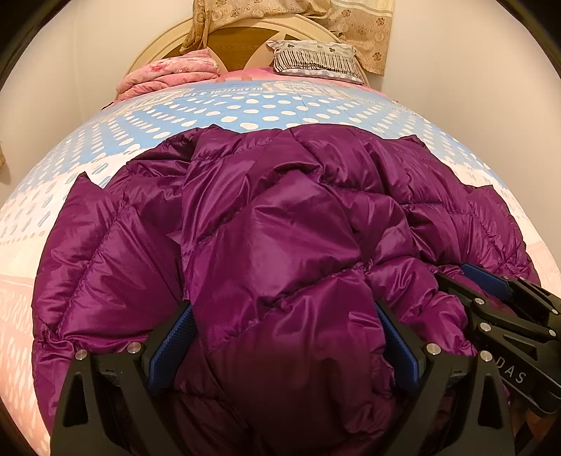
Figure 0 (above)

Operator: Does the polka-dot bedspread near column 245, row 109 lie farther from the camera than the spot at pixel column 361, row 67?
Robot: No.
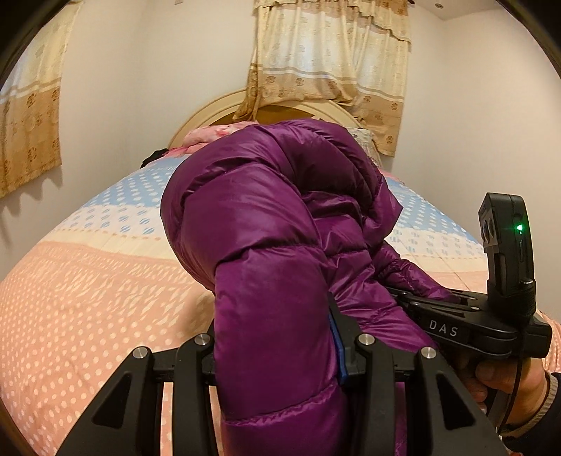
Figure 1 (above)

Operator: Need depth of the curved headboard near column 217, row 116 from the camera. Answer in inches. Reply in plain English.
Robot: From the viewpoint of this photo, the curved headboard near column 217, row 116 is 58.9 inches away.
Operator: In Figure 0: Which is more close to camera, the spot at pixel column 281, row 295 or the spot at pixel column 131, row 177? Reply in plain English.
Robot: In the depth comparison of the spot at pixel column 281, row 295 and the spot at pixel column 131, row 177, the closer one is the spot at pixel column 281, row 295.
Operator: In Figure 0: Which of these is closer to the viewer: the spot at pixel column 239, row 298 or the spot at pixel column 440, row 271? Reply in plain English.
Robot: Looking at the spot at pixel column 239, row 298 and the spot at pixel column 440, row 271, the camera sits closer to the spot at pixel column 239, row 298.
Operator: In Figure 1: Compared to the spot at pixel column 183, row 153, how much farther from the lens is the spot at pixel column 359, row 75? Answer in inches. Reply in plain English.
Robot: From the viewpoint, the spot at pixel column 359, row 75 is farther than the spot at pixel column 183, row 153 by approximately 7.1 inches.
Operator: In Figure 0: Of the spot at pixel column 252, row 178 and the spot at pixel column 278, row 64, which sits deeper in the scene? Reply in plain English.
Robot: Of the spot at pixel column 252, row 178 and the spot at pixel column 278, row 64, the one with the larger depth is the spot at pixel column 278, row 64.
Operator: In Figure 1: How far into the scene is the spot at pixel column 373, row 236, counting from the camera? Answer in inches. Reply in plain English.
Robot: From where the picture was taken, the spot at pixel column 373, row 236 is about 6.6 inches away.
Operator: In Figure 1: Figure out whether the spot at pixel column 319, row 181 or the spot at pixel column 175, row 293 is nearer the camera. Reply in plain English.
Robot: Of the spot at pixel column 175, row 293 and the spot at pixel column 319, row 181, the shallower in depth is the spot at pixel column 319, row 181.
